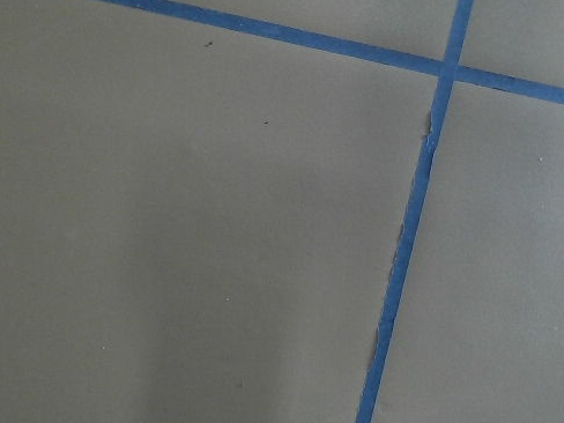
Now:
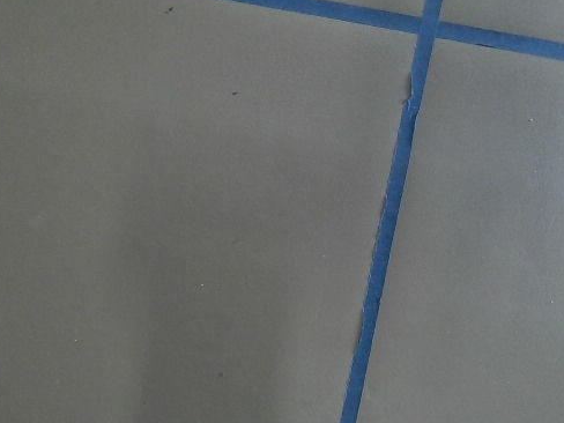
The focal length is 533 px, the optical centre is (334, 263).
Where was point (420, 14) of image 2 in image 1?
[441, 58]
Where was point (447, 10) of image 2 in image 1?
[467, 56]
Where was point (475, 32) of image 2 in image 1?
[491, 77]
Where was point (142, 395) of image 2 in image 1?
[165, 403]
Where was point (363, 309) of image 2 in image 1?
[378, 328]
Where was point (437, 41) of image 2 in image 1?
[456, 83]
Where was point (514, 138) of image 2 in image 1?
[524, 174]
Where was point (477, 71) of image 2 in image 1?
[492, 112]
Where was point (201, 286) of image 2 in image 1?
[226, 300]
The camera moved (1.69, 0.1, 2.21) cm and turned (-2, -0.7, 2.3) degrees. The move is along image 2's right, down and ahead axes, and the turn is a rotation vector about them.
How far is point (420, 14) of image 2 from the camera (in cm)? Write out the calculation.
Match in image 1: (441, 58)
Lens distortion: small
With the camera's turn undone = (441, 58) rotated by (2, 0.7, -2.3) degrees = (441, 31)
Parallax in x = 441 - 420 = 21 px
Pixels from centre = 441 - 334 = 107 px
Depth = (focal length * move right - pixels from centre * move ahead) / parallax = (533 * 1.69 - 107 * 2.21) / 21 = (900.77 - 236.47) / 21 = 664.3 / 21 = 31.6 cm
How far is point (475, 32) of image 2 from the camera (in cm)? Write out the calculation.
Match in image 1: (491, 77)
Lens distortion: small
With the camera's turn undone = (491, 77) rotated by (2, 0.7, -2.3) degrees = (492, 49)
Parallax in x = 492 - 475 = 17 px
Pixels from centre = 492 - 334 = 158 px
Depth = (focal length * move right - pixels from centre * move ahead) / parallax = (533 * 1.69 - 158 * 2.21) / 17 = (900.77 - 349.18) / 17 = 551.59 / 17 = 32.4 cm
